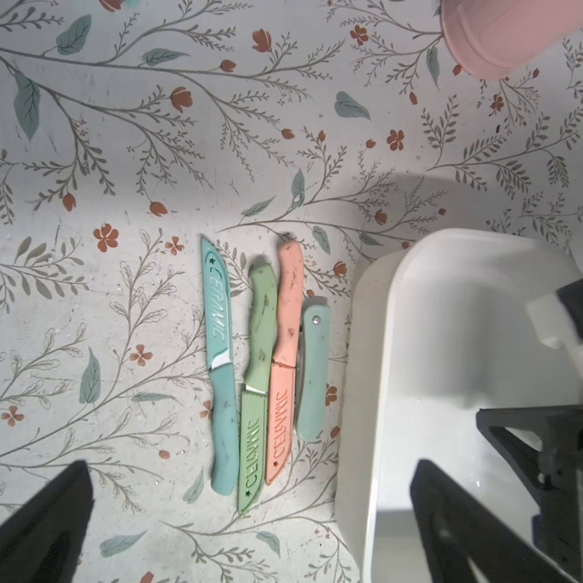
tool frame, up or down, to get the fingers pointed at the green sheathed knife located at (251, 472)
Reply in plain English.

For pointing at the green sheathed knife located at (251, 472), the required vertical shift in the gripper's own frame is down.

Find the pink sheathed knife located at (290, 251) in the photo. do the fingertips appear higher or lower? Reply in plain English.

The fingertips are lower in the photo.

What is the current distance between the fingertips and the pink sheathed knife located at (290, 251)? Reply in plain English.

The pink sheathed knife located at (290, 251) is 164 millimetres away.

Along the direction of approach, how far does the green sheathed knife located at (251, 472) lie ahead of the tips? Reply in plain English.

98 millimetres.

